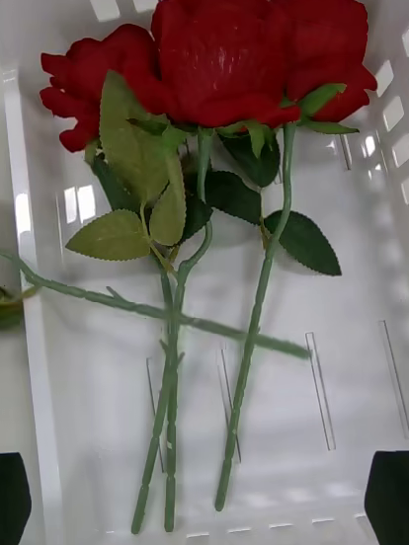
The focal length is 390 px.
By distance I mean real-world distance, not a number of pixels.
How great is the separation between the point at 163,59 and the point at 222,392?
197 millimetres

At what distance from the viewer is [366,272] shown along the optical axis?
0.847ft

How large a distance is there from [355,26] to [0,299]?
0.274 m

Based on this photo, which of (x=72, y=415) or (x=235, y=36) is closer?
(x=235, y=36)

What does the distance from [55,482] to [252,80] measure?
0.245 m

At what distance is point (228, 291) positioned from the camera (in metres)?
0.263

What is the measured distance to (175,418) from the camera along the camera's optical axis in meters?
0.251

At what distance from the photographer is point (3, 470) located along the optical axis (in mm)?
93

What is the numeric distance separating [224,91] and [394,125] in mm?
127

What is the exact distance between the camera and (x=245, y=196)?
235 mm

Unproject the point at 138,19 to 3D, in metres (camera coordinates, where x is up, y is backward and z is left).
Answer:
(0.162, -0.244, 0.042)

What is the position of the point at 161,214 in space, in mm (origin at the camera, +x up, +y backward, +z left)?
(30, -203, 23)

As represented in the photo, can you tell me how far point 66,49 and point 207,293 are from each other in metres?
0.191

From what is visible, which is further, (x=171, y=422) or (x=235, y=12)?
(x=171, y=422)

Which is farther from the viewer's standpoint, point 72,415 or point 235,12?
point 72,415

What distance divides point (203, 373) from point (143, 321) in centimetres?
5.3

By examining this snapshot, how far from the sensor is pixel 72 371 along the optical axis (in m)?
0.258

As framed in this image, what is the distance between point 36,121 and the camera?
275 millimetres

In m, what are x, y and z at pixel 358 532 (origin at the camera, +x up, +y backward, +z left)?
(-0.146, -0.219, -0.086)

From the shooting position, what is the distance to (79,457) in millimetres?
246

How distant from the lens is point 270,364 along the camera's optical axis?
0.255 metres
